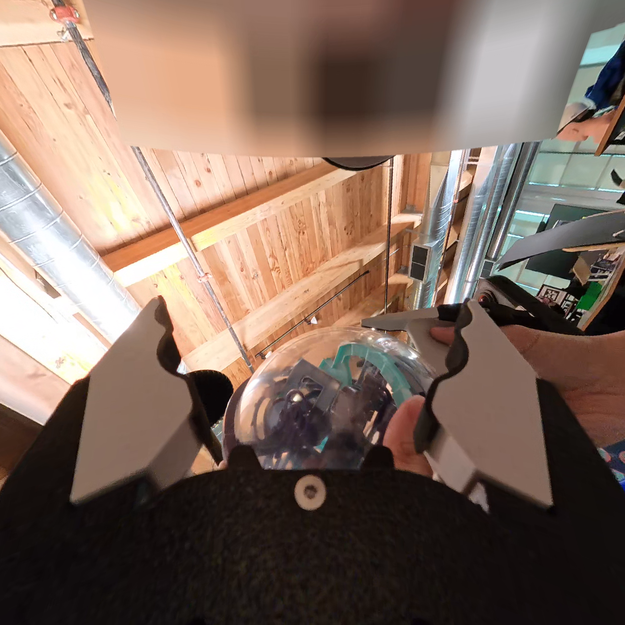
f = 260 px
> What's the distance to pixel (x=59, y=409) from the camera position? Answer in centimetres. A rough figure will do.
7 cm
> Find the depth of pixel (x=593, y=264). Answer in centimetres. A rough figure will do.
313 cm
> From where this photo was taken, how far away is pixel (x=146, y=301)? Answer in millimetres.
2366 mm
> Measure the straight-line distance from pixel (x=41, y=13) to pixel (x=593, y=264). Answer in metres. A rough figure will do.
5.03 m
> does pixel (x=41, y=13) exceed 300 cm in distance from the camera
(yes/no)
No
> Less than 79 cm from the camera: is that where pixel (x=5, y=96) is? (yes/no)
No
